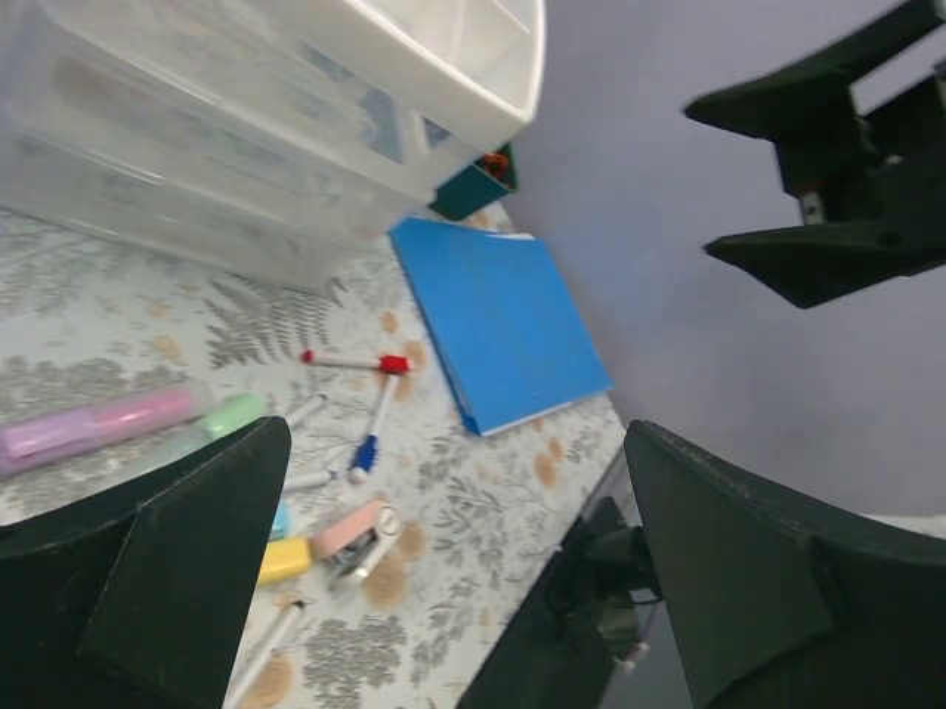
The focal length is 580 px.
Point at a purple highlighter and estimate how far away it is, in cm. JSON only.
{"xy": [37, 442], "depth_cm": 28.3}
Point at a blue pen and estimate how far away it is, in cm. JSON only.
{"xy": [362, 461], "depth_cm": 43.9}
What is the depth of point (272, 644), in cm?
34.1
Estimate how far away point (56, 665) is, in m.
0.07
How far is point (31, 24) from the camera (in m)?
0.24
